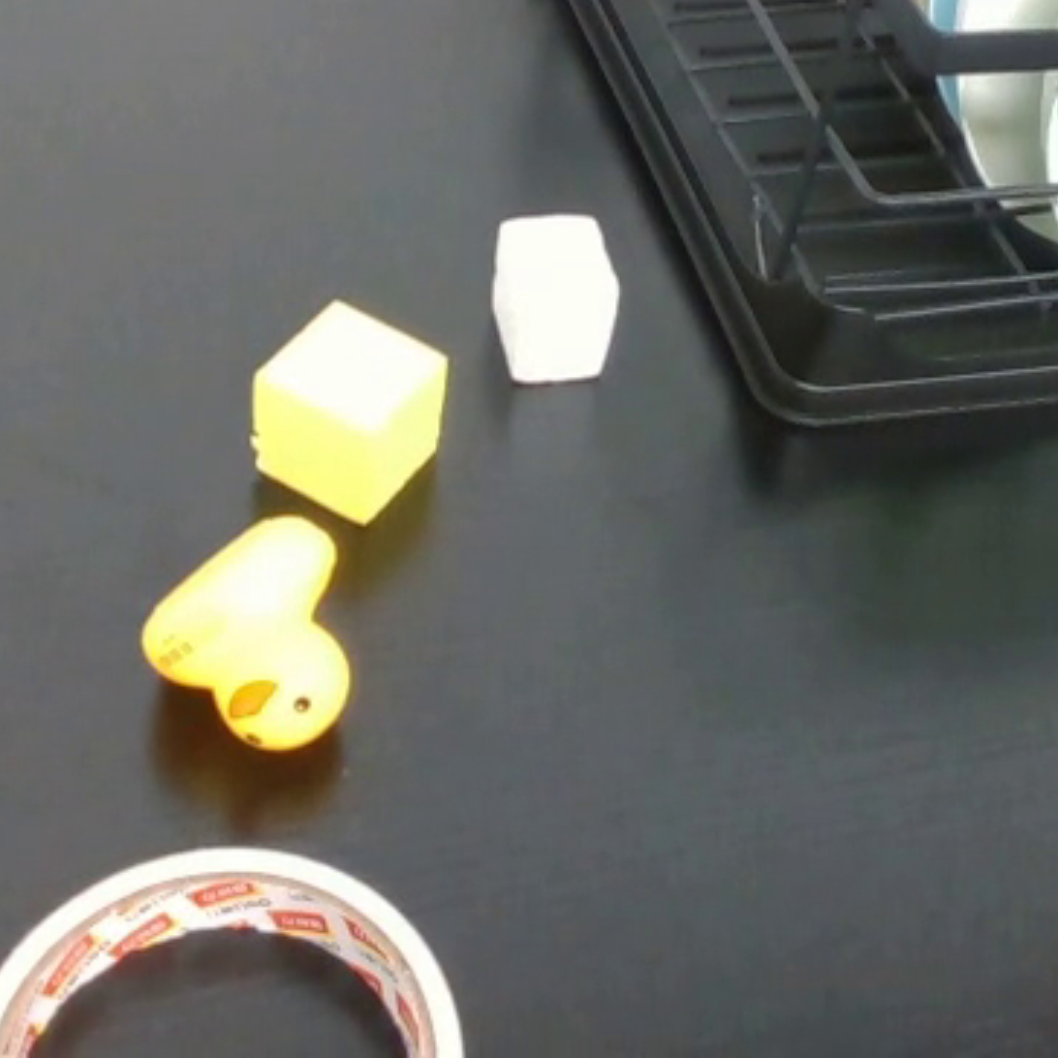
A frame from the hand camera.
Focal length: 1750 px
The white cube at [559, 286] has a width of 36mm.
Of the white cube at [559, 286] and the tape roll, the more remote from the camera is the white cube.
